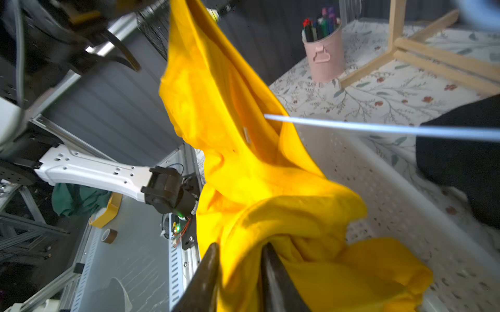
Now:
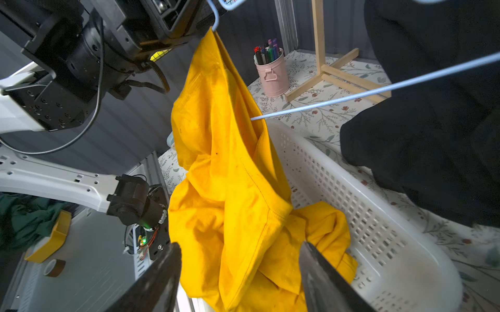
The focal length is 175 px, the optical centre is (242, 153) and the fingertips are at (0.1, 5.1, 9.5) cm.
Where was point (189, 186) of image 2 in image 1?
[214, 187]
